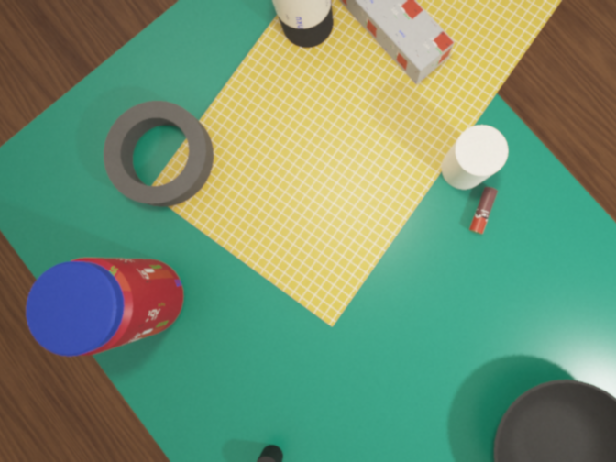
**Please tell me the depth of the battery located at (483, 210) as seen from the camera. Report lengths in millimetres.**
427 millimeters

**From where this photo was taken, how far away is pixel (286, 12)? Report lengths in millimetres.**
417 millimeters

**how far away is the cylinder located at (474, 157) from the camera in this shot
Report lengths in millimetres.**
376 millimeters

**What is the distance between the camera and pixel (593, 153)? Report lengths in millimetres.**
991 millimeters

